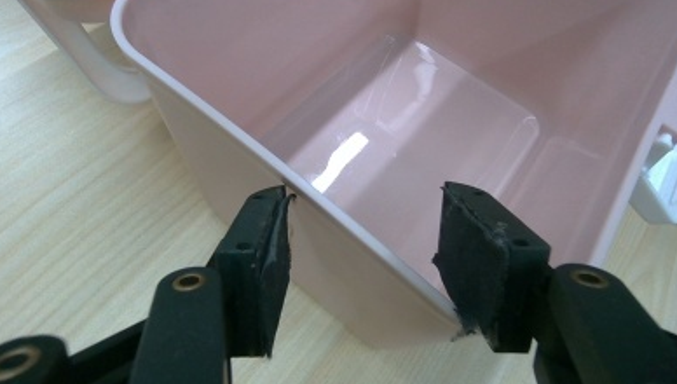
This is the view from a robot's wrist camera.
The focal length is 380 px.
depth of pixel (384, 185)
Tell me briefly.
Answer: The camera sees pixel (384, 185) at a depth of 0.241 m.
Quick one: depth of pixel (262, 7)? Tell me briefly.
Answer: The range from the camera to pixel (262, 7) is 0.176 m.
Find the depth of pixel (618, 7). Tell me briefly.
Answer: Relative to the camera, pixel (618, 7) sits at a depth of 0.199 m.
